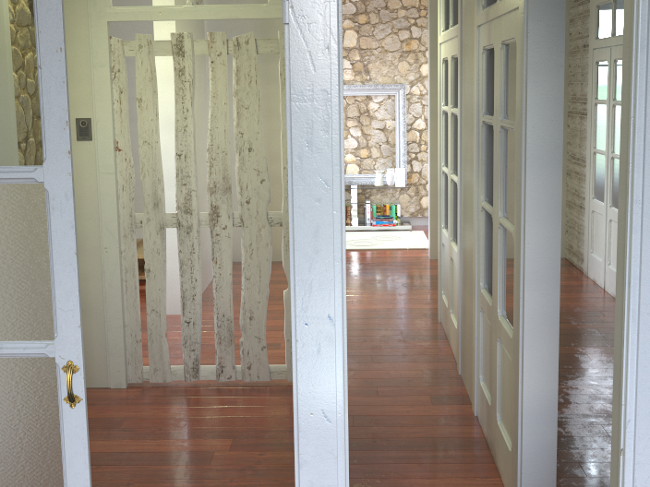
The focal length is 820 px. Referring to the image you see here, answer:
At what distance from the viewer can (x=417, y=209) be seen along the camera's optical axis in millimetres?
10408

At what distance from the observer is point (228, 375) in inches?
198

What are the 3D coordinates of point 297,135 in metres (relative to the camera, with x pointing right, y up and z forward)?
(-0.06, 0.25, 1.89)

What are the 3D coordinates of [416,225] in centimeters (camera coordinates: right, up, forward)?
(118, 23, 1046)

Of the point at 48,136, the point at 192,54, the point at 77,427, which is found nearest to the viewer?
the point at 48,136

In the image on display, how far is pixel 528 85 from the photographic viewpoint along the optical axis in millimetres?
3018

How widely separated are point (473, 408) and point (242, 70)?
231 cm

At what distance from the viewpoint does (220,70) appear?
468 cm

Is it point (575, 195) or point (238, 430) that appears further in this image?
point (575, 195)

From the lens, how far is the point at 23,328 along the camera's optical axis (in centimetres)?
202

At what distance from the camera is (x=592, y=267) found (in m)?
7.43

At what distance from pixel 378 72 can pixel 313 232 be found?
845 centimetres

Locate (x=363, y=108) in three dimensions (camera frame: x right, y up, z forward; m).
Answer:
(0.48, 1.70, 10.18)

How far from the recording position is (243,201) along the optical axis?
15.8 feet

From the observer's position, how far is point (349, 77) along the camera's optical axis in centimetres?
1011

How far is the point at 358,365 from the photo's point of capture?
533 centimetres

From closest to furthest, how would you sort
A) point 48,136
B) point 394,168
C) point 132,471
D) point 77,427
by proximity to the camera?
point 48,136 < point 77,427 < point 132,471 < point 394,168

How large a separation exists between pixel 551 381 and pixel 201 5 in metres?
2.81

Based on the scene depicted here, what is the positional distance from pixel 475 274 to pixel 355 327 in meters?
1.92

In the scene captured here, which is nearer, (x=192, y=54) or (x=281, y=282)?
(x=192, y=54)

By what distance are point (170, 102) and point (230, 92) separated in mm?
1983

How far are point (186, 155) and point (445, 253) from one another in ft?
6.97

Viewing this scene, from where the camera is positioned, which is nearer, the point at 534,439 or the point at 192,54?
the point at 534,439
